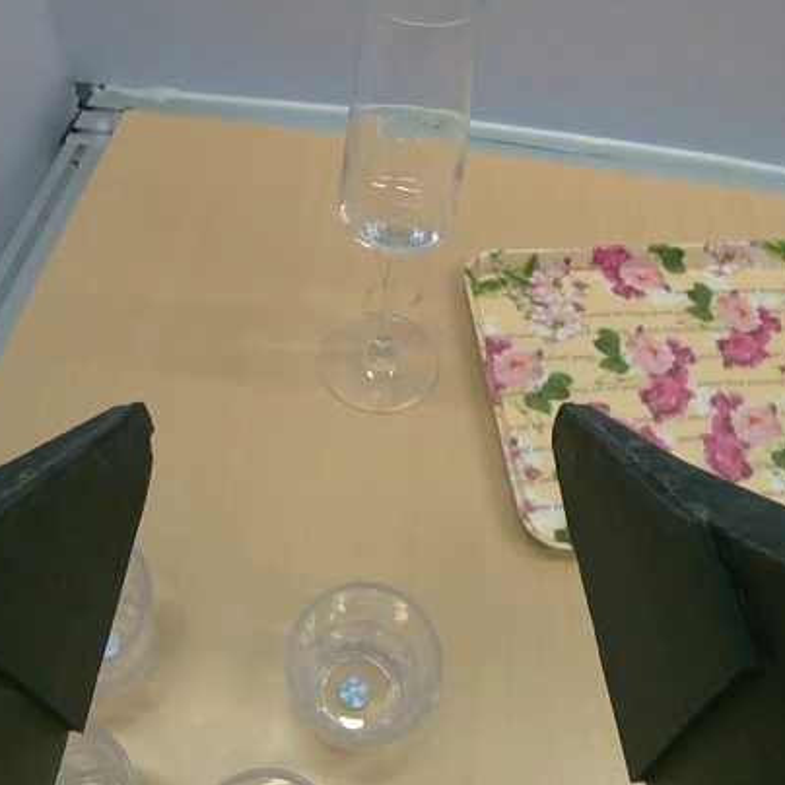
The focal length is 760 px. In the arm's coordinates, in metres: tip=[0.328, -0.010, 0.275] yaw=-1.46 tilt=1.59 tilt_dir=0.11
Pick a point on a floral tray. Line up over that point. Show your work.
Floral tray: pixel (758, 358)
Going straight down, the gripper lands at: (331, 736)
Error right in the image ≈ 0.271 m
Error up in the image ≈ 0.225 m
Image right, in the arm's axes = (cos(yaw), sin(yaw)) = (cos(-1.46), sin(-1.46)) = (0.111, -0.994)
Image up, in the arm's axes = (-sin(yaw), cos(yaw)) = (0.994, 0.111)
Move = error right × image right + error up × image up = 0.271 × (0.111, -0.994) + 0.225 × (0.994, 0.111) = (0.254, -0.244) m
Goal = tip + move = (0.328, -0.010) + (0.254, -0.244) = (0.582, -0.254) m
Length of the move = √(0.254² + (-0.244)²) = 0.352 m
Already lined up (within 0.02 m)? 0.352 ≥ 0.02, so no
